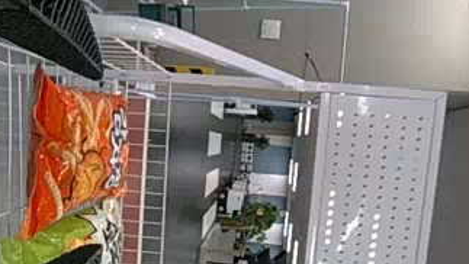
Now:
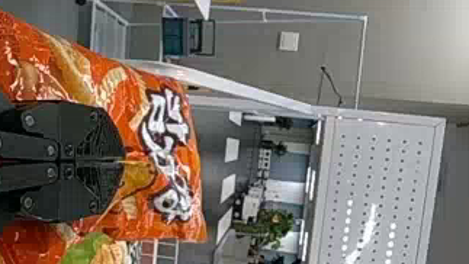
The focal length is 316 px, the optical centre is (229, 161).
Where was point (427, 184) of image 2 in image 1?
[428, 163]
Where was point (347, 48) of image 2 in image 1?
[329, 36]
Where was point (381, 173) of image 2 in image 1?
[380, 152]
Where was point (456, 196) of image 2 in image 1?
[437, 182]
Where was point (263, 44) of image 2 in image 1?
[244, 32]
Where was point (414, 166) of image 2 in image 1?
[414, 143]
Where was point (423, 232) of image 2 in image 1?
[425, 214]
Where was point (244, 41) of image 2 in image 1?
[225, 29]
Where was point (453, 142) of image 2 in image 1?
hidden
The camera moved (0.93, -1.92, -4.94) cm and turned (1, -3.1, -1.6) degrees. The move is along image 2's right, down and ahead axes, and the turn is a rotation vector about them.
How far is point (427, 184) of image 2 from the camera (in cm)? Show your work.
Same point in image 1: (428, 163)
Lens distortion: small
Corrected for the turn = (428, 163) rotated by (-1, 3.1, 1.6) degrees = (453, 175)
Disparity in x = 453 − 427 = 26 px
Pixels from centre = 453 − 229 = 224 px
Depth = (focal length × move right − pixels from centre × move ahead) / disparity = (316 × 0.93 − 224 × (-4.94)) / 26 = (293.88 − (-1106.56)) / 26 = 1400.44 / 26 = 53.9 cm
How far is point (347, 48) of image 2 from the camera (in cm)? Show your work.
Same point in image 1: (329, 36)
Lens distortion: small
Corrected for the turn = (329, 36) rotated by (-1, 3.1, 1.6) degrees = (351, 43)
Disparity in y = 43 − 48 = -5 px, too small to triangulate
Depth by eye ≈ 211.5 cm
